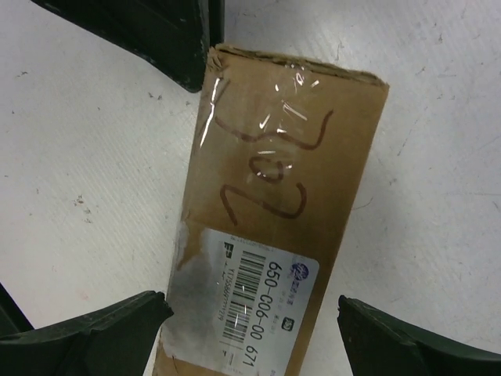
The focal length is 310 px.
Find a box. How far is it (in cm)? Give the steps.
Position in the image: (287, 123)
Endpoints: (182, 208), (341, 237)
Apparent span = sqrt((341 - 182)^2 + (237 - 208)^2) = 162 px
Real span: about 6.2 cm
Depth = focal length * real span / apparent span = 310 * 6.2 / 162 = 11.9 cm
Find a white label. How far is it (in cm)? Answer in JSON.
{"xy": [264, 282], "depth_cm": 12.2}
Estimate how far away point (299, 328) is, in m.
0.126
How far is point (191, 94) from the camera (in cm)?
18.5
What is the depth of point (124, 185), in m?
0.224
